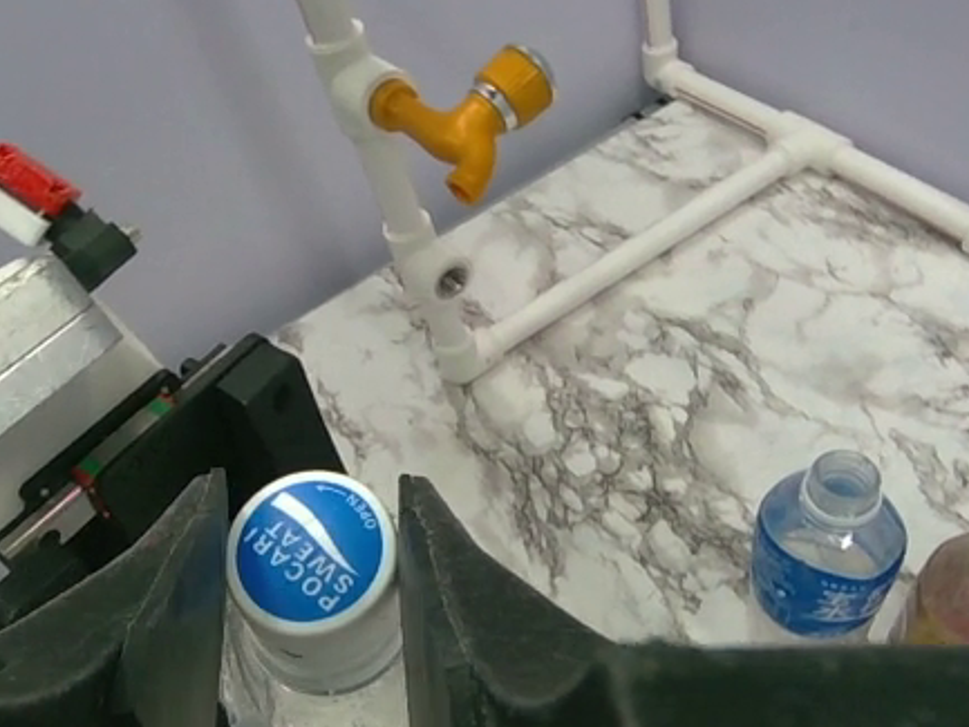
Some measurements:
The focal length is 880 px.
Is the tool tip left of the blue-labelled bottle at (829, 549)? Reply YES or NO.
YES
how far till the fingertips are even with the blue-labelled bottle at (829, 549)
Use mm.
111 mm
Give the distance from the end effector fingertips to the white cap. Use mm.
11 mm
